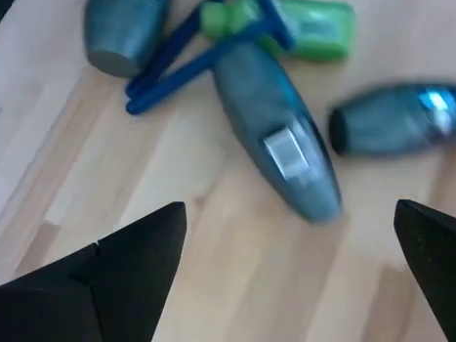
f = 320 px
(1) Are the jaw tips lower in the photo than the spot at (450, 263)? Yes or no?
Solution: No.
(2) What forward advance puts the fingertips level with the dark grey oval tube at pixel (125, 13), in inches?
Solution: 4.1 inches or so.
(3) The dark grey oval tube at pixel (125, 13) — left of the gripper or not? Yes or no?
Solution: Yes
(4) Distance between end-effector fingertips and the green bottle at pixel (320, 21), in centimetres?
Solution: Roughly 14.2 centimetres.
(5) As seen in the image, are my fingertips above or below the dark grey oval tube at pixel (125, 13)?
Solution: The fingertips appear below the dark grey oval tube at pixel (125, 13) in the image.
